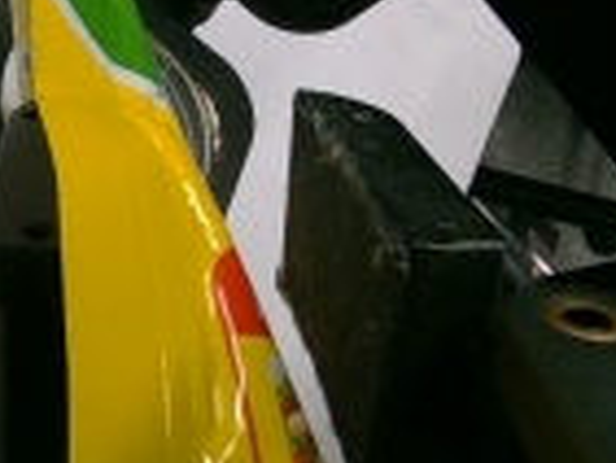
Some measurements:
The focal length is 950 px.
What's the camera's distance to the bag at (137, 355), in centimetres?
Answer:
7.9 cm
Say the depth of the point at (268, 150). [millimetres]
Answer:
362 mm
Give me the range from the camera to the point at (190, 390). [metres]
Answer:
0.079 m
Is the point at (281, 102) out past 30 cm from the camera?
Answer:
Yes
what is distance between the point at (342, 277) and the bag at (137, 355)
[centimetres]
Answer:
2.6 cm
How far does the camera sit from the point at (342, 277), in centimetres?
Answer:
9.8 cm
